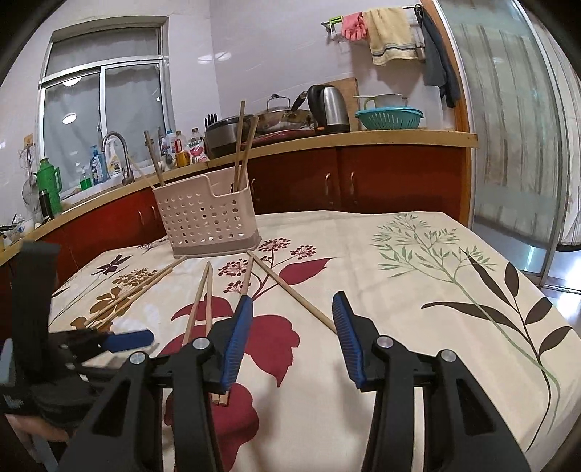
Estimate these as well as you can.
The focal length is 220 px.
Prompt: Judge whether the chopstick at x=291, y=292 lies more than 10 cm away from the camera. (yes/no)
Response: Yes

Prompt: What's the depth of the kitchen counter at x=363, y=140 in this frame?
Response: 54.7 cm.

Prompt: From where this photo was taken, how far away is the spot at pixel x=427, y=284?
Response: It's about 22.6 cm away.

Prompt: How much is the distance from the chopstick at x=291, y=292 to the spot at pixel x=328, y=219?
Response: 25.3 cm or so.

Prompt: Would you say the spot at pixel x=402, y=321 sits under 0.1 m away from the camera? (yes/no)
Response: No

